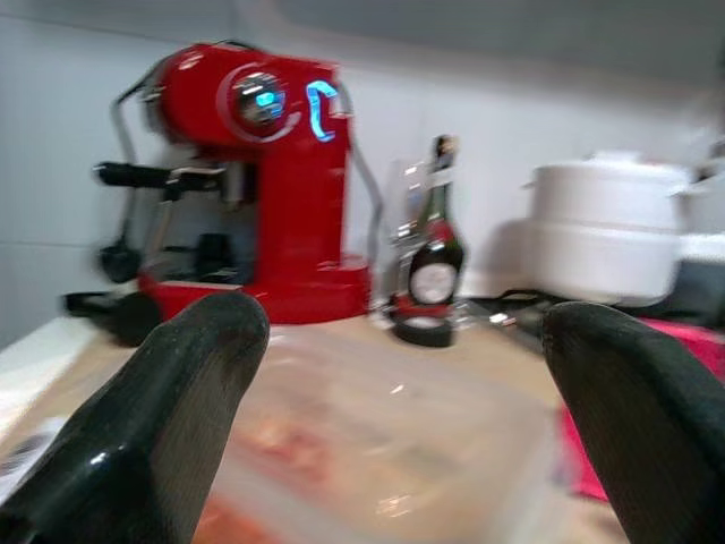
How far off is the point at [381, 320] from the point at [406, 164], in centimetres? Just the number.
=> 20.4
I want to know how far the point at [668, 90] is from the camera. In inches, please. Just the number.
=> 33.9
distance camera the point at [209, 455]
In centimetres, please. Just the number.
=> 7.5
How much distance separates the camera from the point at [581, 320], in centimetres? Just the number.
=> 8.8
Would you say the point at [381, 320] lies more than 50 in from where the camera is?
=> No.
